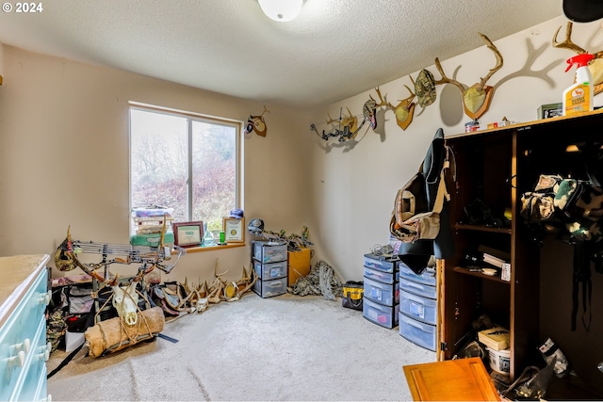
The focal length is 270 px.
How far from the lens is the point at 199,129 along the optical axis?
345cm

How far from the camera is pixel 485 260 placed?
1.86 meters

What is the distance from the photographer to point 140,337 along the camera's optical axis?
7.41 ft

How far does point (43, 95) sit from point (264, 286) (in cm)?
296

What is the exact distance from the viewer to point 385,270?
2660mm

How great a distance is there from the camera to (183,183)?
3.33 m

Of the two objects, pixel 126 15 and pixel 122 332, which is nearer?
pixel 126 15

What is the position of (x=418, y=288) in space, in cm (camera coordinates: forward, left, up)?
(237, -104, -78)

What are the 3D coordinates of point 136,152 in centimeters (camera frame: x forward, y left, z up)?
(303, 188, 56)

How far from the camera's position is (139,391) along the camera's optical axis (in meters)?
1.75

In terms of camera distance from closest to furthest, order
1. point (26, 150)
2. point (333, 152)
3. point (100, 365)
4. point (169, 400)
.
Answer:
point (169, 400) → point (100, 365) → point (26, 150) → point (333, 152)

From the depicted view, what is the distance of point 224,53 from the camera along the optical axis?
93.0 inches

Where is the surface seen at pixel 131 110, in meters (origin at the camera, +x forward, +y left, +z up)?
(2.99, 1.90, 1.01)

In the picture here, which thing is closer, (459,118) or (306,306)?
(459,118)

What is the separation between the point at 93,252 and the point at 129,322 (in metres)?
0.91

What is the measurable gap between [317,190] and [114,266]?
2.69 meters

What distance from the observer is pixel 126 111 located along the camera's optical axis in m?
2.85

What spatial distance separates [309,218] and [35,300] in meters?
3.38

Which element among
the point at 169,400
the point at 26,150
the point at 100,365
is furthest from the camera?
the point at 26,150

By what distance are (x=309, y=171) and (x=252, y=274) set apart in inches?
69.3

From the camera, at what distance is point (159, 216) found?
114 inches

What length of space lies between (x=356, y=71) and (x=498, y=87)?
125 cm
